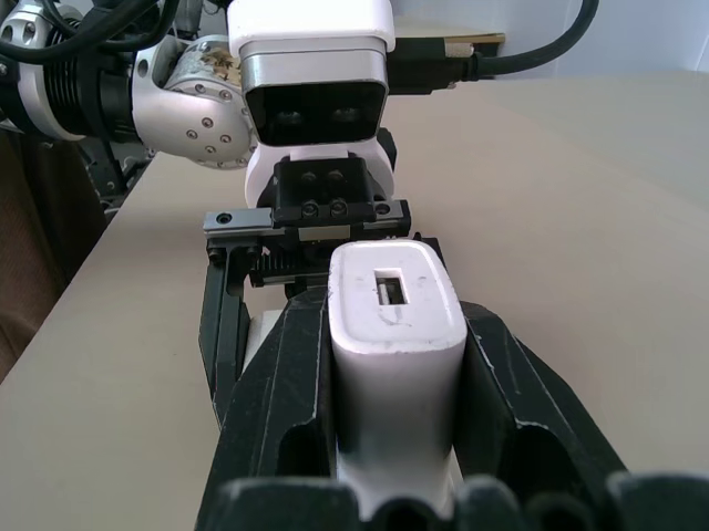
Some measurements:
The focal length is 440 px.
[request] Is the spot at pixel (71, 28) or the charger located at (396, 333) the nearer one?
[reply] The charger located at (396, 333).
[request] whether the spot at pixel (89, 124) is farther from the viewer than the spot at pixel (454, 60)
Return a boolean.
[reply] True
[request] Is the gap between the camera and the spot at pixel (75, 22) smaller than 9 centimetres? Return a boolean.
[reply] False
